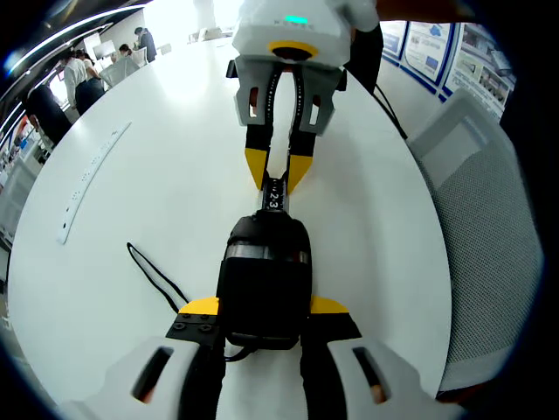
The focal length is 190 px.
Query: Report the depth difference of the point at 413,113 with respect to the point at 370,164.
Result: 89.8 cm
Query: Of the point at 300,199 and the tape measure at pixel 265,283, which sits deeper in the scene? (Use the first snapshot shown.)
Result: The point at 300,199
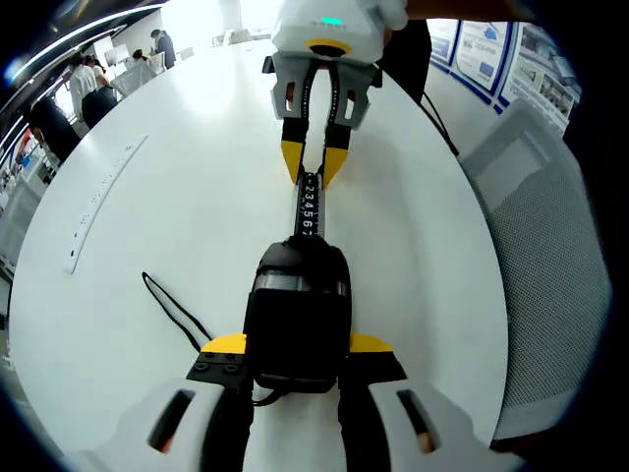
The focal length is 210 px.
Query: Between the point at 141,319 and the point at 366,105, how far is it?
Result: 29.7 cm
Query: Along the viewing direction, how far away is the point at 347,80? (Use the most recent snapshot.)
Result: 14.3 cm
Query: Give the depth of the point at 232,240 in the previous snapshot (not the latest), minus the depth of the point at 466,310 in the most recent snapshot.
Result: -3.8 cm
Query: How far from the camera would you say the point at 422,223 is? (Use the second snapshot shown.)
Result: 17.8 cm
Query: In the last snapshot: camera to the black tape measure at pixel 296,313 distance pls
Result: 8.3 cm
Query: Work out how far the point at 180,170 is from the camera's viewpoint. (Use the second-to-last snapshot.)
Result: 21.0 cm
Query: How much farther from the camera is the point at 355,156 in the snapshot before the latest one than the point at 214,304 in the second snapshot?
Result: 6.2 cm
